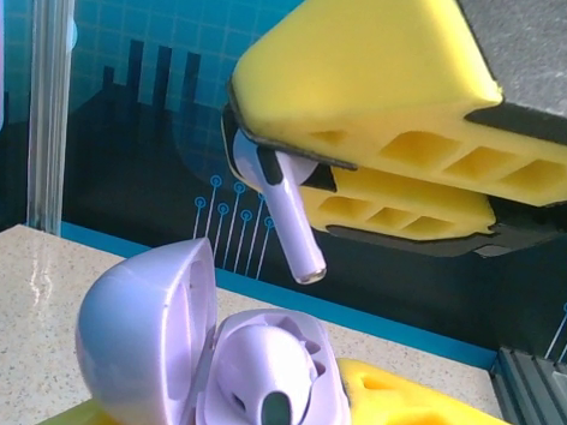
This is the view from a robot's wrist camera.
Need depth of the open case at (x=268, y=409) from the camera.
5.6 centimeters.
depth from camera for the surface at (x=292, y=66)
7.7 centimeters.
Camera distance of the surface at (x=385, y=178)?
9.7 centimeters.
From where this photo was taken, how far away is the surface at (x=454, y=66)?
6.6 centimeters.
